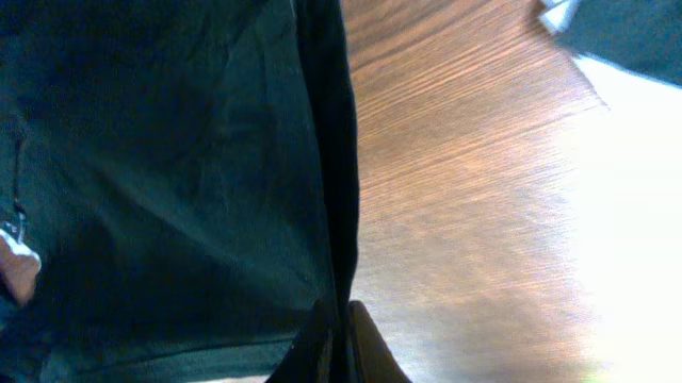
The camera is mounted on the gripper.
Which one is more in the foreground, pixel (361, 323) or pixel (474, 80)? Pixel (361, 323).
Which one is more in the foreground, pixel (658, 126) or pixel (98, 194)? Pixel (658, 126).
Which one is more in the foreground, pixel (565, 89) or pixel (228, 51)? Pixel (565, 89).
